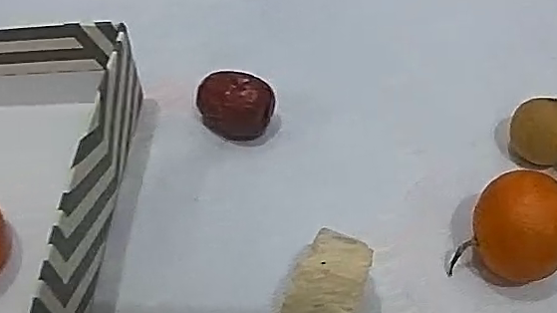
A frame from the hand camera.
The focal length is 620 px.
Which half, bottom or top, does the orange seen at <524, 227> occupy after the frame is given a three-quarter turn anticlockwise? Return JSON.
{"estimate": "bottom"}
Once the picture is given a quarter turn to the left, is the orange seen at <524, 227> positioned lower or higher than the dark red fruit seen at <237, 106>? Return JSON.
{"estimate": "higher"}
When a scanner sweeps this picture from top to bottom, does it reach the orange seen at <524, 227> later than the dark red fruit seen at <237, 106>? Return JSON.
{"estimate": "yes"}
